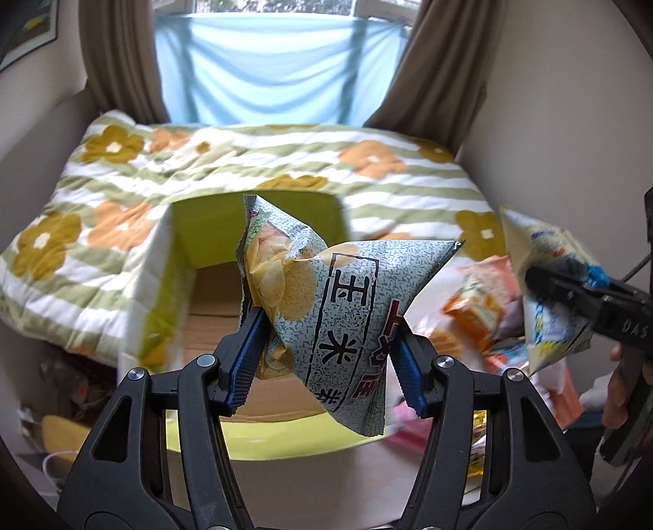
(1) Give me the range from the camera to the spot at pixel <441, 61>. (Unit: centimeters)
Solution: 90.9
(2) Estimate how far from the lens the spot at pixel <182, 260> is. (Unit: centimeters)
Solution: 33.6
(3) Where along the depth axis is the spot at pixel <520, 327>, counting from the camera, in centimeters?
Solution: 30.3
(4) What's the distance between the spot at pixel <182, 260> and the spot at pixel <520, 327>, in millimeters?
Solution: 543
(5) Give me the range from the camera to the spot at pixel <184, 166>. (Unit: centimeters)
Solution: 82.8
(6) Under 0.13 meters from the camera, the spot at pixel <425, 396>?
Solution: Yes
